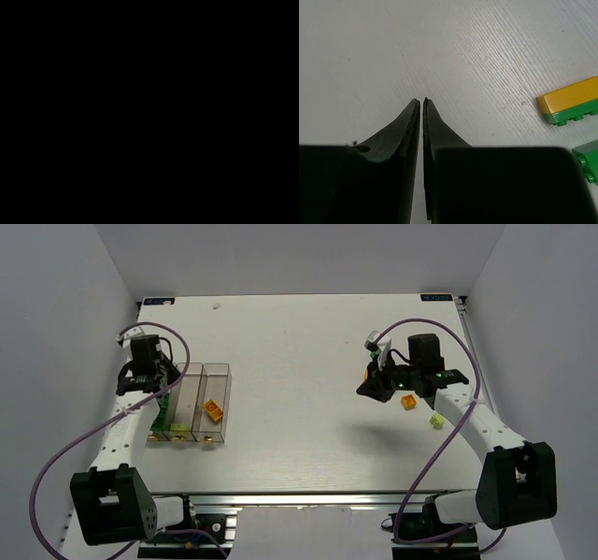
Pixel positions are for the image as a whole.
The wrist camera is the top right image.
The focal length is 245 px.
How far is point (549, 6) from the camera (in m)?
0.277
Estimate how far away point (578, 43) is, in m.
0.266
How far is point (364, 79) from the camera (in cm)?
30.9
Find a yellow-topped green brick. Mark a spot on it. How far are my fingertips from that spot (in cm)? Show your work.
Where the fingertips would meet: pixel (421, 105), depth ≈ 14.9 cm
Yellow-topped green brick: pixel (578, 100), depth ≈ 23.0 cm
Ahead = object depth - fingertip depth = 23.0 - 14.9 = 8.1 cm
Right of the fingertips ≈ 14.6 cm
Down from the fingertips ≈ 0.4 cm
Straight-line distance = √(ahead² + right² + down²) = √(8.1² + 14.6² + 0.4²) = 16.7 cm
